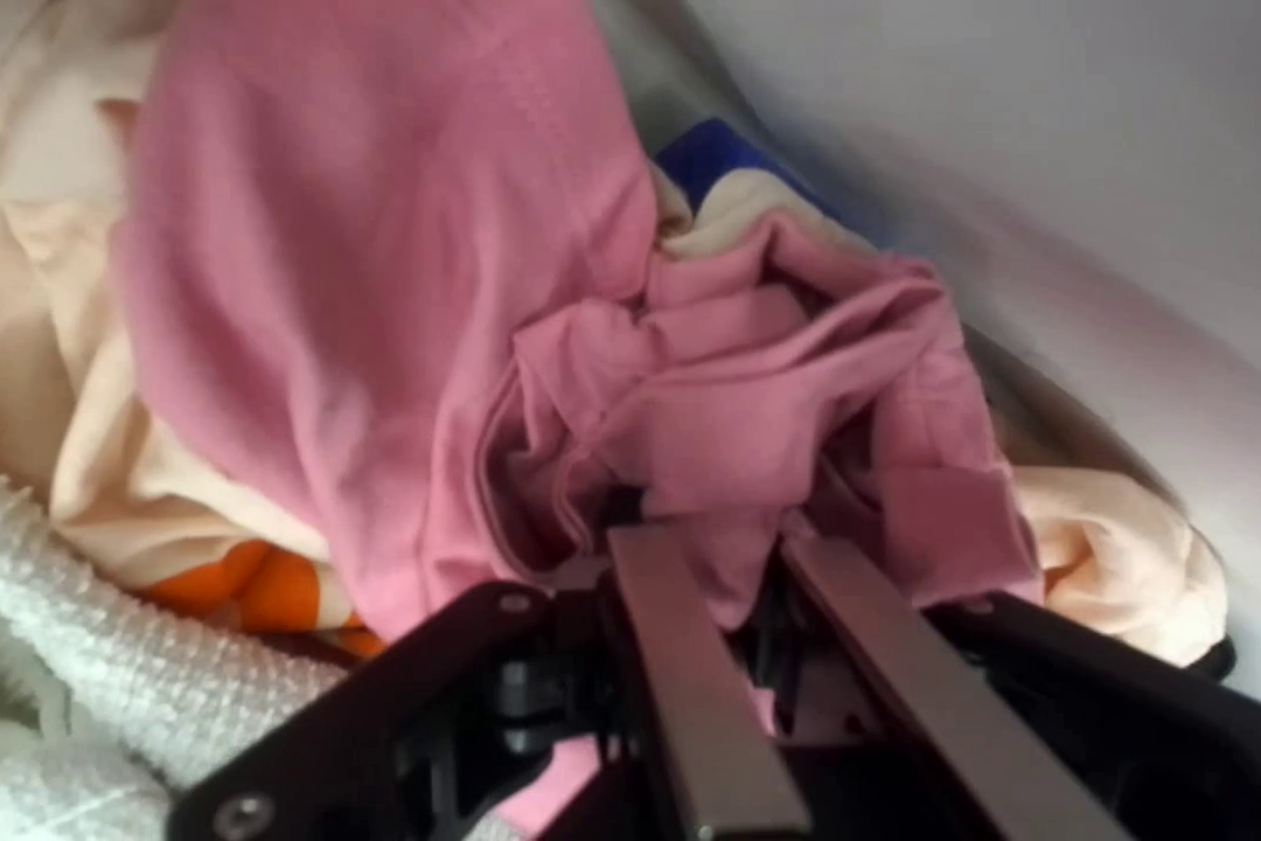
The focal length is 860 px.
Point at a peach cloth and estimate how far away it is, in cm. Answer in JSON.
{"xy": [175, 529], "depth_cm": 17.3}
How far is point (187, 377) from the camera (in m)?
0.145
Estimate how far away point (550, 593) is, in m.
0.123
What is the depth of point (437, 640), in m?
0.109
